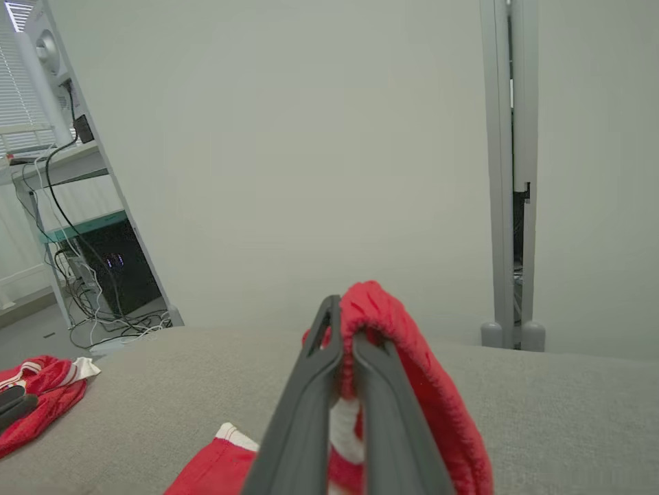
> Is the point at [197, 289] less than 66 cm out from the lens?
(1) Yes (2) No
2
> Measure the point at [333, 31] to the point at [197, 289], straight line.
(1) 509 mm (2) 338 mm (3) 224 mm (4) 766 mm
4
